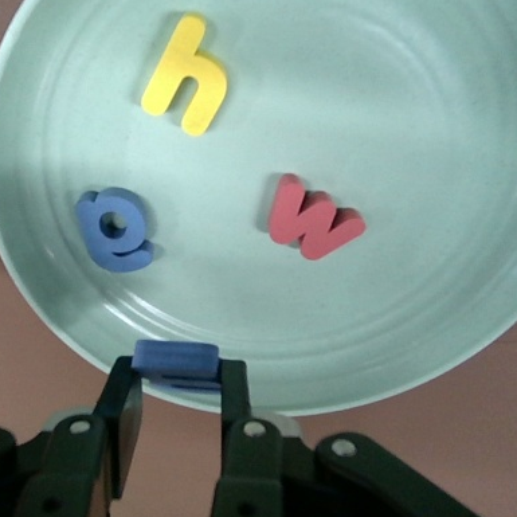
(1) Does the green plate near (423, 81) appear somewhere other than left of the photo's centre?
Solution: yes
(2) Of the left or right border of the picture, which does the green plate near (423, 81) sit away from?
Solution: left
